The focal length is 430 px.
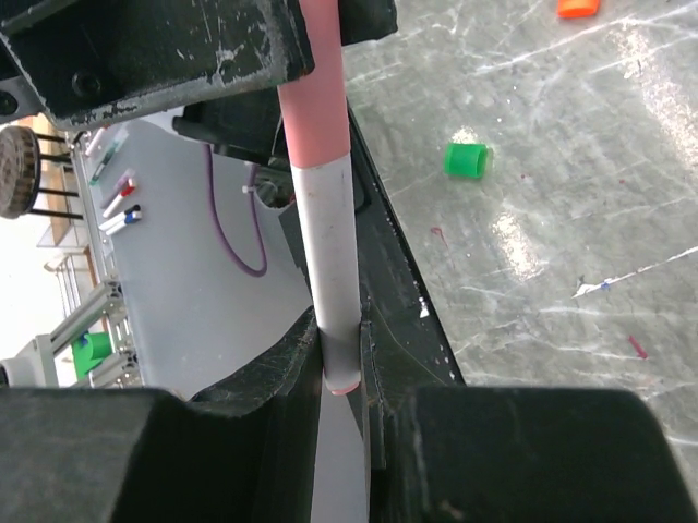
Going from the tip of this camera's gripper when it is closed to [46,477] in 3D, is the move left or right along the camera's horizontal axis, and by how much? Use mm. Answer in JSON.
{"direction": "left", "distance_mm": 17}

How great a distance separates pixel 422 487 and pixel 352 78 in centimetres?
44.7

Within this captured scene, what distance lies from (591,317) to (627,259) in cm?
4.7

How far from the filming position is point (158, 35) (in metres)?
0.082

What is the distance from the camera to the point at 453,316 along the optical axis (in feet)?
1.200

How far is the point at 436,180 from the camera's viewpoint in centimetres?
37.6

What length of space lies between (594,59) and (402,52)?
16.5 centimetres

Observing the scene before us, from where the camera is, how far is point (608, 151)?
298 millimetres

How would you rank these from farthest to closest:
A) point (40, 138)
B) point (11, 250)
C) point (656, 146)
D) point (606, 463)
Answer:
1. point (11, 250)
2. point (40, 138)
3. point (656, 146)
4. point (606, 463)

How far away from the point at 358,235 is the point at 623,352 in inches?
9.43

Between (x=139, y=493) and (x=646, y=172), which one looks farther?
(x=646, y=172)

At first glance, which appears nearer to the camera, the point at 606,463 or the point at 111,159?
the point at 606,463

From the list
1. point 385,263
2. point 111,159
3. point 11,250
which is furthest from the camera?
point 11,250

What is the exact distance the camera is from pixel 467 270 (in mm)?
359

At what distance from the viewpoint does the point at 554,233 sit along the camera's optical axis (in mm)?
319

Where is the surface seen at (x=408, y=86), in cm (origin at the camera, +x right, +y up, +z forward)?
(4.7, 15.9, 39.3)

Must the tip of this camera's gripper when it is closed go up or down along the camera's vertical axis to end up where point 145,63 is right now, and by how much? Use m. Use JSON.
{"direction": "up", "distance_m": 0.060}

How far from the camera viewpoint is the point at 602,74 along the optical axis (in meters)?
0.301

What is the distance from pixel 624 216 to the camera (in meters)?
0.292

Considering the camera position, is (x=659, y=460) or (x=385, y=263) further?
(x=385, y=263)

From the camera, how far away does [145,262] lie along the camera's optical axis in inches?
25.90

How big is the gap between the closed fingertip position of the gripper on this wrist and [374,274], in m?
0.261

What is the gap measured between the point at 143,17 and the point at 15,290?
2.425 metres

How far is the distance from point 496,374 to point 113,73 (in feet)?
1.070

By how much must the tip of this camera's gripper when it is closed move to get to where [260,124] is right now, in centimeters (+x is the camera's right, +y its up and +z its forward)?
(-7.1, 12.4, 18.5)

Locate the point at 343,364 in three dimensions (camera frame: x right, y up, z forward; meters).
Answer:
(-0.004, -0.032, 0.129)

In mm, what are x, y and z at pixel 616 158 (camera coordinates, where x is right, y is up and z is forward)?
(181, 70, 295)
